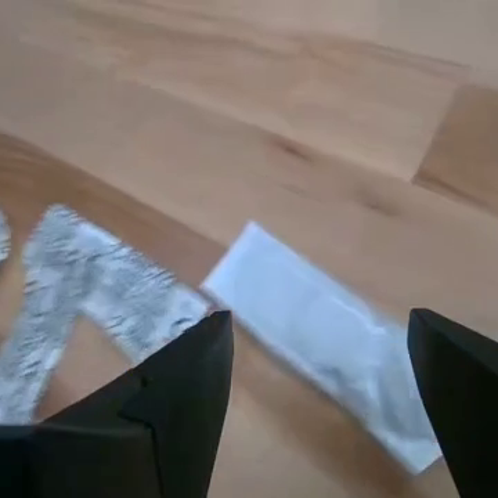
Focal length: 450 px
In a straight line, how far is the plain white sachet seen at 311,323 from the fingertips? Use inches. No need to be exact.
about 1 inch
